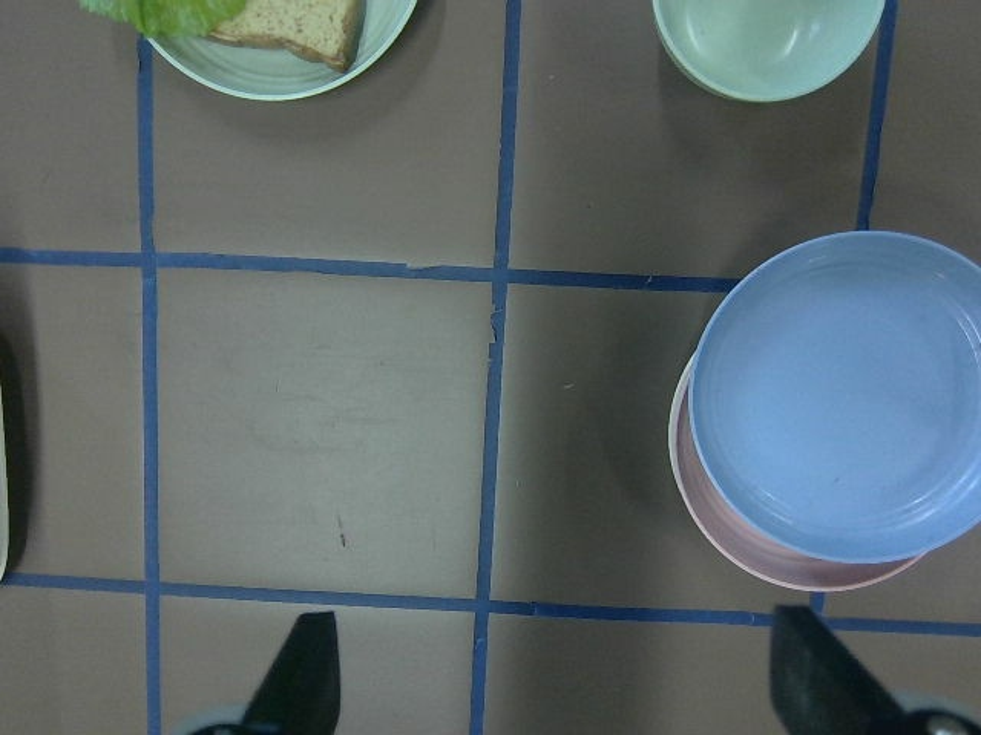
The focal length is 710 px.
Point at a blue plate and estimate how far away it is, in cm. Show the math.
Location: (836, 389)
Edges: (835, 235), (835, 559)
Span in the image = 559 − 235 = 324 px
Physical span ≈ 21.8 cm
Distance from the camera = focal length × physical span / span in the image = 710 × 21.8 / 324 = 47.8 cm
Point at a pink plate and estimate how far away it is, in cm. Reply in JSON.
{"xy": [754, 552], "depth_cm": 48.9}
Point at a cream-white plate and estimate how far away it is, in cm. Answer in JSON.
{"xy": [270, 75], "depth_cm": 46.4}
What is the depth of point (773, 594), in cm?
51.7
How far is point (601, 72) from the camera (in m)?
0.469
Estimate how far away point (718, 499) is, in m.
0.494
